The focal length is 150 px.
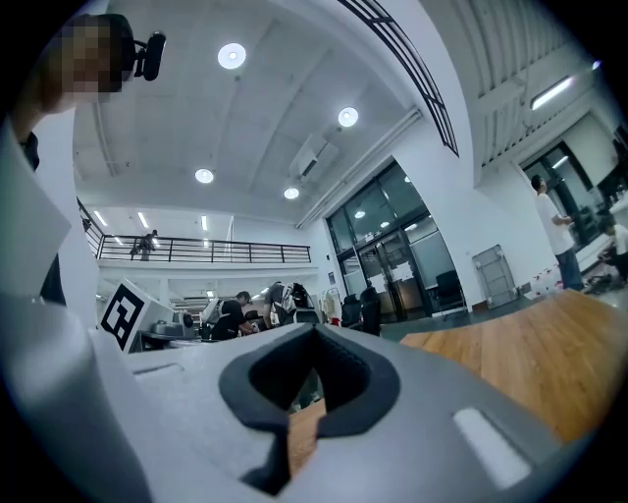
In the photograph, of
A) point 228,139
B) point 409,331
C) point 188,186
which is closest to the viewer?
point 409,331

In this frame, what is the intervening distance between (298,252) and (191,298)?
565.0 centimetres

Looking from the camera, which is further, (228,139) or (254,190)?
(254,190)

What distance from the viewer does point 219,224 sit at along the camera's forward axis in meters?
6.323

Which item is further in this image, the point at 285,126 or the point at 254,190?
the point at 254,190

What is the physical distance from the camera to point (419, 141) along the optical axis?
305.9cm

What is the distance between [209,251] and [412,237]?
6393mm

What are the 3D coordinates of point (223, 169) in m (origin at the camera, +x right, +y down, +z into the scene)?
(-3.358, -2.888, 4.437)

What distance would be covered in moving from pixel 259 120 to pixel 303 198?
374.4cm

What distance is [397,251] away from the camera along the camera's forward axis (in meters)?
4.016

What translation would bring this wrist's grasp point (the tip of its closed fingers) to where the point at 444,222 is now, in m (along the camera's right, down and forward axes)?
(2.964, -0.682, 2.675)

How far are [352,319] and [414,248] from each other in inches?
101.62

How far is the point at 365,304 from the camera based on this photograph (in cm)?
158.4

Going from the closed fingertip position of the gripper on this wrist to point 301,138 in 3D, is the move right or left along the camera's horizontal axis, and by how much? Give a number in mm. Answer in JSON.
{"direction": "left", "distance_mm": 474}

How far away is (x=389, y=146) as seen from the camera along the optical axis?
3795 mm

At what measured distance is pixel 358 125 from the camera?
3823 mm

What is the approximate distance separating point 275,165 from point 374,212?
3.940 m

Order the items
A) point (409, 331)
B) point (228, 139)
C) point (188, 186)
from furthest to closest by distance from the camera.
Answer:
point (188, 186) > point (228, 139) > point (409, 331)

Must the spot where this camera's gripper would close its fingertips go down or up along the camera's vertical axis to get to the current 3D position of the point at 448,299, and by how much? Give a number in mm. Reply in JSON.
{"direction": "down", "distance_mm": 1065}

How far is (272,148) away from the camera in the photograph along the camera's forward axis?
4.322 metres

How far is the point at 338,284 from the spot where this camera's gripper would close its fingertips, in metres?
5.377

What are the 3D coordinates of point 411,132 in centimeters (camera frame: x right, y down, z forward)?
(276.5, -341.6, 318.1)

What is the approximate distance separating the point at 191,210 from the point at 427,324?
810.7 cm

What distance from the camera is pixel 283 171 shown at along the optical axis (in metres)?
5.231

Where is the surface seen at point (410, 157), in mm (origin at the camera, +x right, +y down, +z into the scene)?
(2629, -2568, 3333)

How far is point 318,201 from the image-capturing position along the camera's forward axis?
219.91 inches
